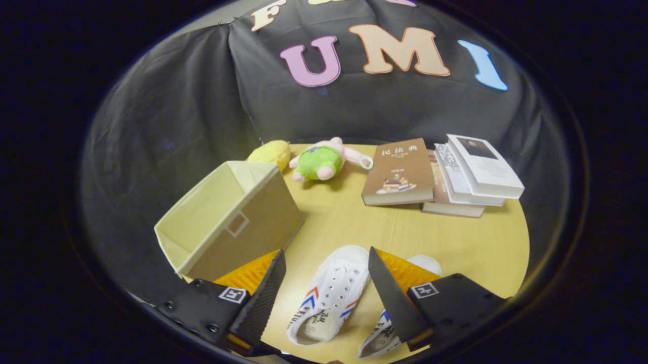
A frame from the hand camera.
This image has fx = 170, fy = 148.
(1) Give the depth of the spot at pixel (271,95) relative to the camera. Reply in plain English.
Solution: The range from the camera to the spot at pixel (271,95) is 73.9 cm.
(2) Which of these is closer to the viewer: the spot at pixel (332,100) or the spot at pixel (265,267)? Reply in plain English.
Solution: Weighing the spot at pixel (332,100) against the spot at pixel (265,267) for camera distance, the nearer is the spot at pixel (265,267).
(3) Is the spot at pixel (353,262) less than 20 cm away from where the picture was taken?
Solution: Nope.
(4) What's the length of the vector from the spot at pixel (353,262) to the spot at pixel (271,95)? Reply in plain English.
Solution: The vector from the spot at pixel (353,262) to the spot at pixel (271,95) has a length of 94.1 cm.
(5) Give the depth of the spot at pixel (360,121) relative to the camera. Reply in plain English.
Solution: Along the camera's viewing axis, the spot at pixel (360,121) is 71.5 cm out.
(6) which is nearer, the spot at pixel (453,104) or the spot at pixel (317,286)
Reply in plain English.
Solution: Of the spot at pixel (453,104) and the spot at pixel (317,286), the shallower in depth is the spot at pixel (317,286).
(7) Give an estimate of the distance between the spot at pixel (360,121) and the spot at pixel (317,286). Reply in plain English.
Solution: The distance separating the spot at pixel (360,121) and the spot at pixel (317,286) is roughly 75.2 cm.
